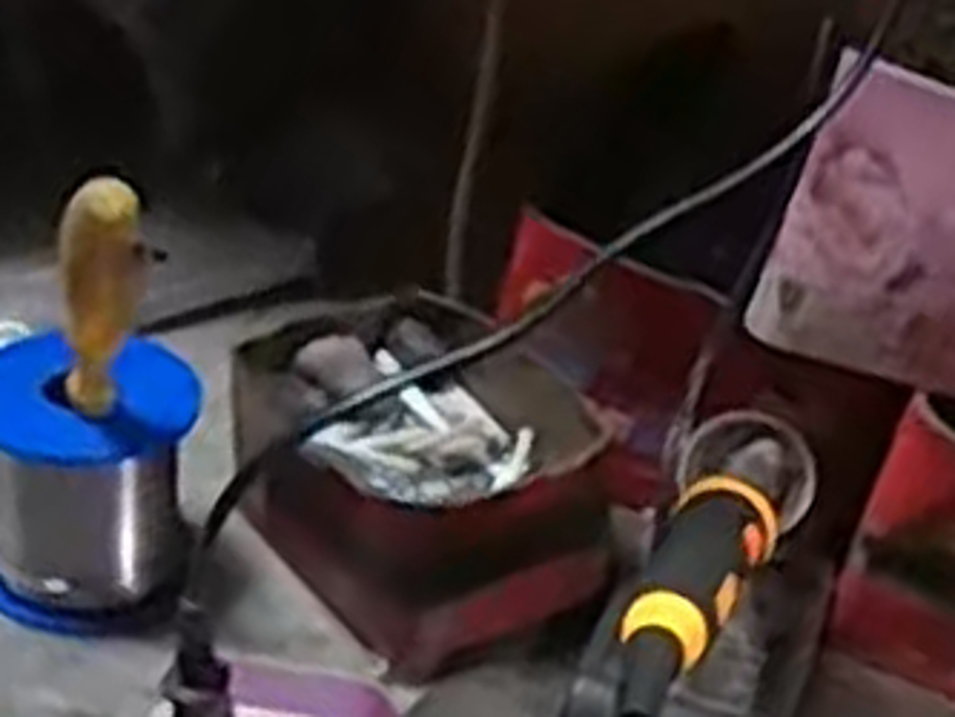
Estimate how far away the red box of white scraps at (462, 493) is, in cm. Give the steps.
Opposite edges: (417, 291), (419, 683)
True size ≈ 12.0 cm
Apparent size = √((419 − 417)² + (683 − 291)²) = 392 px
Focal length ≈ 1830 px
Depth = focal length × true size / apparent size = 1830 × 12.0 / 392 = 56.0 cm
